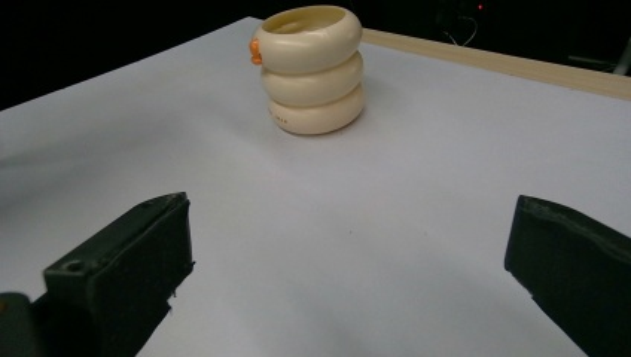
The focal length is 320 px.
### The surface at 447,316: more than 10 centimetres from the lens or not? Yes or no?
yes

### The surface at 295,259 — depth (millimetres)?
224 millimetres

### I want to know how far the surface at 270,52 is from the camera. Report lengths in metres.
0.272 metres

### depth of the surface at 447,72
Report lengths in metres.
0.383 metres

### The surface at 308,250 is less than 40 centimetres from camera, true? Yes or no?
yes

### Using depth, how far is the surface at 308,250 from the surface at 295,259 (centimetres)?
1.1 centimetres

